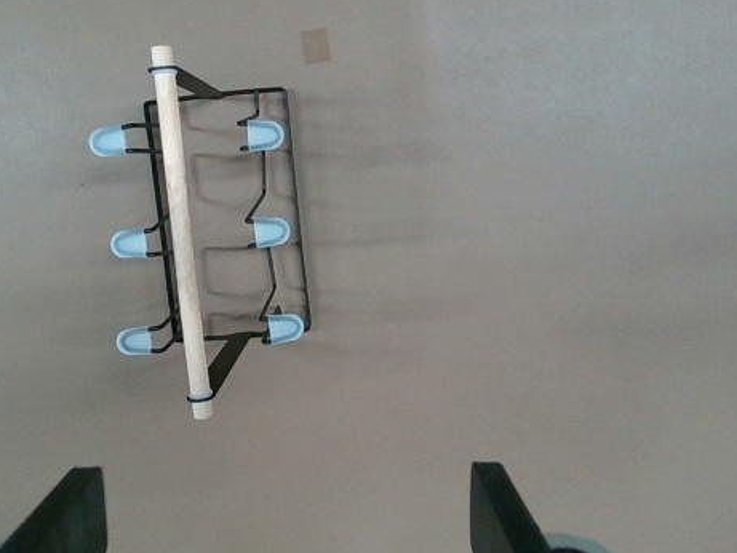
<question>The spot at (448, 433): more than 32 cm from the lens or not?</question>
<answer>yes</answer>
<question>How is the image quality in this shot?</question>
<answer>Slightly soft and grainy, with muted lighting</answer>
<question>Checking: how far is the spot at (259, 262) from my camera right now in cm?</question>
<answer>approximately 57.9 cm</answer>
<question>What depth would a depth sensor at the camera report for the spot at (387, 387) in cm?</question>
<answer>approximately 60.6 cm</answer>
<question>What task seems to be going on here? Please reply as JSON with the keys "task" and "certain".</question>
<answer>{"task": "unclear; the open gripper is not holding anything visible, and may be about to interact with the item on the surface", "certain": false}</answer>
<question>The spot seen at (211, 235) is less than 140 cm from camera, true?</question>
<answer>yes</answer>
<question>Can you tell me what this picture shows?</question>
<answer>A black wire rack with light blue tips and a pale wooden rod lies on a plain greyish-beige surface, with two dark gripper fingers at the bottom edge.</answer>
